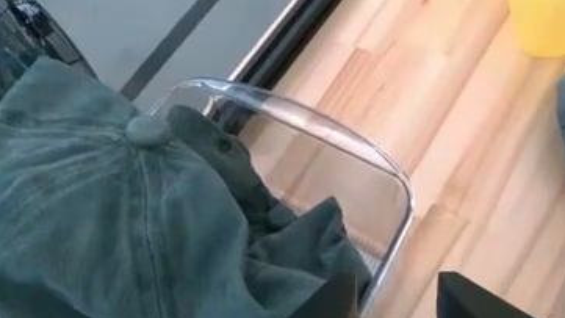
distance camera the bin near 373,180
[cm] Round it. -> 34 cm
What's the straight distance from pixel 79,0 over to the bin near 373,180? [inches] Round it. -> 77 in
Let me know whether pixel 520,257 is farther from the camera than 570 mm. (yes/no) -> no
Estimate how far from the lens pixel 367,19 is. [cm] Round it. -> 42 cm
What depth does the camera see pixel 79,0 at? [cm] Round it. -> 202 cm
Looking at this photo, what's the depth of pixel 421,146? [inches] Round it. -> 14 in
